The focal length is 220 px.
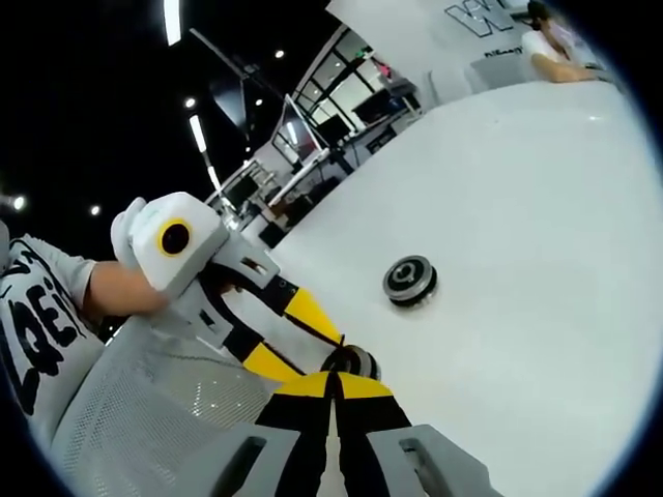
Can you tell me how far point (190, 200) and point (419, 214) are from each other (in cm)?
23.0

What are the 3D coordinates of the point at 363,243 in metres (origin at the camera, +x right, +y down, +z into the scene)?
(0.037, -0.023, 0.274)

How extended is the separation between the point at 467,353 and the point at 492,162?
0.814 ft

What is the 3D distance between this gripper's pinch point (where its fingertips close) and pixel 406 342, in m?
0.05

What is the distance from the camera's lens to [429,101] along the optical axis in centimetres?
145.8

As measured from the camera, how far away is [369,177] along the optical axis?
48.9 cm

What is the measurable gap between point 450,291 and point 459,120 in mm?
545

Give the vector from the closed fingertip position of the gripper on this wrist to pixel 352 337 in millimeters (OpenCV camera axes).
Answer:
(11, 0, 48)

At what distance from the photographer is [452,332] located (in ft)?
0.39

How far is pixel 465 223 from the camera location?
176 mm

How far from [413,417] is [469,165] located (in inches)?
11.89

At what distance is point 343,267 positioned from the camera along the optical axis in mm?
264

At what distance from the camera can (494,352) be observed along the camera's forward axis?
0.09 m

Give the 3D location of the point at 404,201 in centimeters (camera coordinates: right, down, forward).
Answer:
(9.8, -8.5, 28.6)

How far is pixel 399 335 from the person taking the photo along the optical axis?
5.70 inches

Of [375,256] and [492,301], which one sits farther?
[375,256]

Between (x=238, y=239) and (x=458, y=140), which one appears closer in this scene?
(x=238, y=239)

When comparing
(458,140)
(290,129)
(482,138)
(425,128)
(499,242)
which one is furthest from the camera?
(290,129)

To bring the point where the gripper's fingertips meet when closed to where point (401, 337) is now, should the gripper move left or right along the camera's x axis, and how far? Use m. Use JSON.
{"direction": "right", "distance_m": 0.043}

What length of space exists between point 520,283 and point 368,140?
6.177ft

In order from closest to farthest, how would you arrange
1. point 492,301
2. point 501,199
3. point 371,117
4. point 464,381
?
point 464,381, point 492,301, point 501,199, point 371,117

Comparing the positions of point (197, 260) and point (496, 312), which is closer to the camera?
point (496, 312)

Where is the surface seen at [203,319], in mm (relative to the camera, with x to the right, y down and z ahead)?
(-93, 41, 133)

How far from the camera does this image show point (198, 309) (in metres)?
0.13

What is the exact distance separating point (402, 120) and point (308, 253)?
195.3 centimetres

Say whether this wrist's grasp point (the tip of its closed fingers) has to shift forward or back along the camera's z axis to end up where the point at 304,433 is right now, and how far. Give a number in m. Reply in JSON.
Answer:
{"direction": "back", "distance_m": 0.073}

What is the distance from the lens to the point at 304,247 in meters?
0.41
